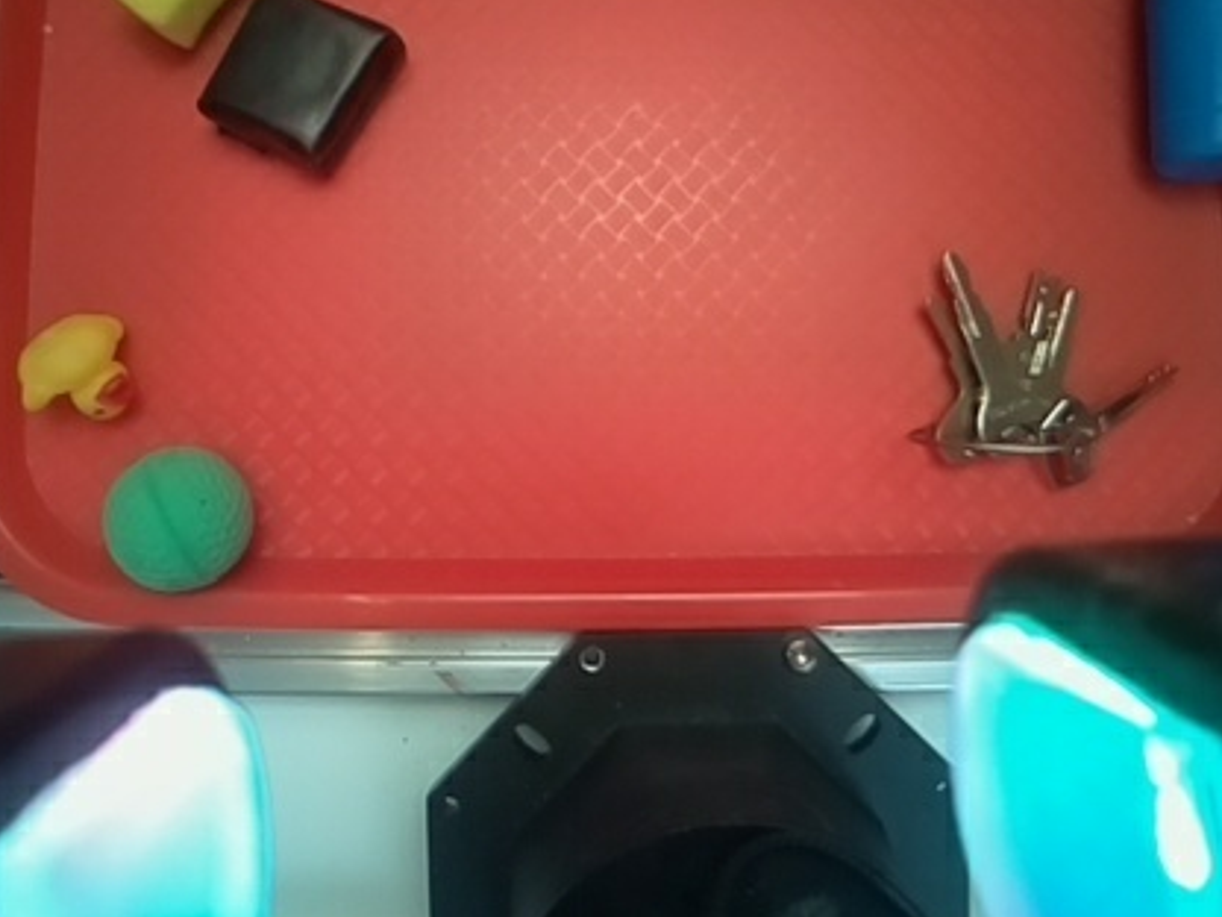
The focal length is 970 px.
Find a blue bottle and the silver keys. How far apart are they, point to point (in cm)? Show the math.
Blue bottle: pixel (1208, 13), depth ~ 27.8 cm
Silver keys: pixel (1017, 377), depth ~ 29.2 cm
Offset in the image plane ~ 12.2 cm
Depth offset = 29.2 - 27.8 = 1.4 cm
Straight-line distance = sqrt(offset in the image plane**2 + depth offset**2) = sqrt(12.2**2 + 1.4**2) = 12.3 cm
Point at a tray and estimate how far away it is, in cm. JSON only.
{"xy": [609, 163], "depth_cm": 29.8}
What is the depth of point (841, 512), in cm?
29.2
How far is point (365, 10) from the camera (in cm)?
30.1
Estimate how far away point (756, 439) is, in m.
0.293
